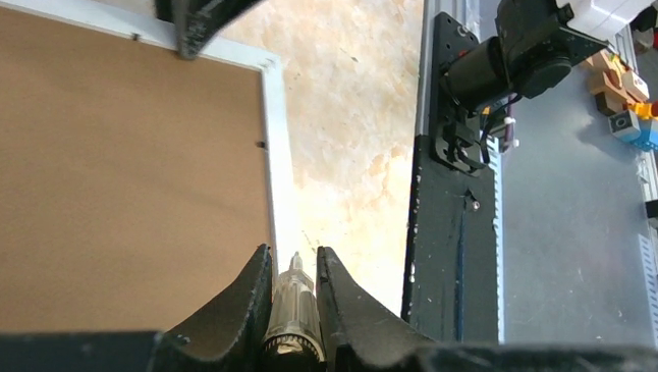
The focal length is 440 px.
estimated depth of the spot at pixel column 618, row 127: 74.6 centimeters
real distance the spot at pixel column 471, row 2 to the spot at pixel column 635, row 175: 42.6 centimeters
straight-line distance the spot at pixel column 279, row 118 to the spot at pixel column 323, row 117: 5.2 centimeters
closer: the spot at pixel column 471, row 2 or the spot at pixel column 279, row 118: the spot at pixel column 279, row 118
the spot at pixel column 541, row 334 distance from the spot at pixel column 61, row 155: 47.4 centimeters
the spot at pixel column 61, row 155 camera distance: 22.8 centimeters
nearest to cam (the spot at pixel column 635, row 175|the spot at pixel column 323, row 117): the spot at pixel column 323, row 117
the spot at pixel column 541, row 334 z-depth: 47.2 centimeters
